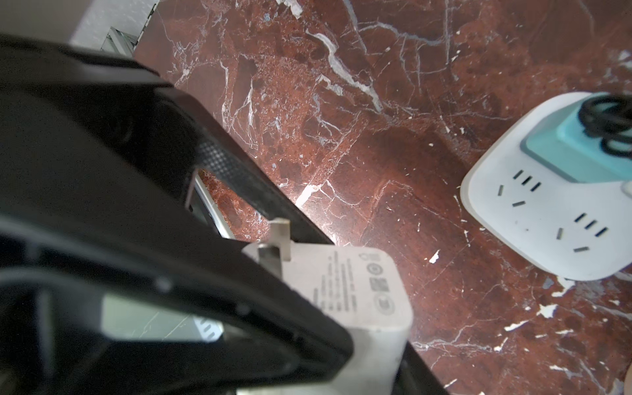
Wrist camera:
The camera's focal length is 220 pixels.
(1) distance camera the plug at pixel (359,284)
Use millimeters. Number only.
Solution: 68
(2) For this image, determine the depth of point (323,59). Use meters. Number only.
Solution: 0.246
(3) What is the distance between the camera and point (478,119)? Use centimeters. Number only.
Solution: 19.0
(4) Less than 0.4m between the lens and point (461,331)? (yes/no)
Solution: yes
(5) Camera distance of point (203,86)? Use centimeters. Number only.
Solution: 32.1
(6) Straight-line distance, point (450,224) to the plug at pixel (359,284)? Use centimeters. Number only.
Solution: 17.3
